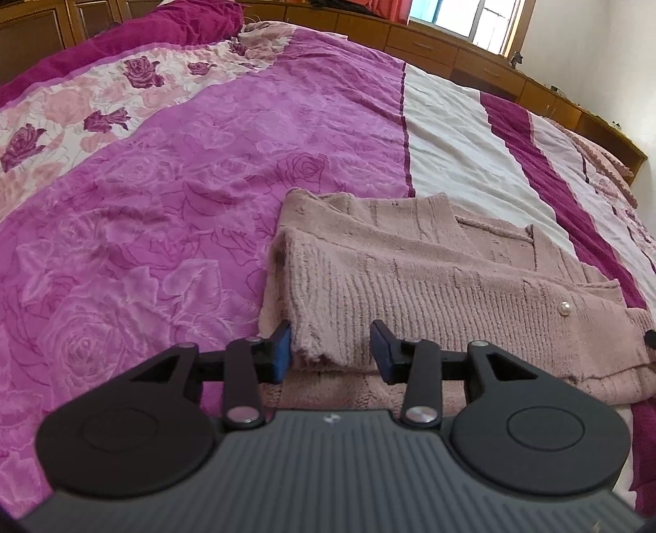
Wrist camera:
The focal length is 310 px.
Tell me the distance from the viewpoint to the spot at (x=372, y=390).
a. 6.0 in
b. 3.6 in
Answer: a
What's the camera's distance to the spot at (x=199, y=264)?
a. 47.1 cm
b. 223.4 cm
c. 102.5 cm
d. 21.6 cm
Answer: d
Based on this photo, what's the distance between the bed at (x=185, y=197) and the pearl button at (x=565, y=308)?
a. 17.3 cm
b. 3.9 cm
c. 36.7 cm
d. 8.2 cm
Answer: c
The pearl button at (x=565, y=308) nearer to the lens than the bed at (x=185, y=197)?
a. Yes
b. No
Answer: a
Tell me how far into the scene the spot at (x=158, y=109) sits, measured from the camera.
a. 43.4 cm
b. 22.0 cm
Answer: a
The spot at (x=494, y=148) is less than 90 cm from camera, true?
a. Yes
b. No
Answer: a
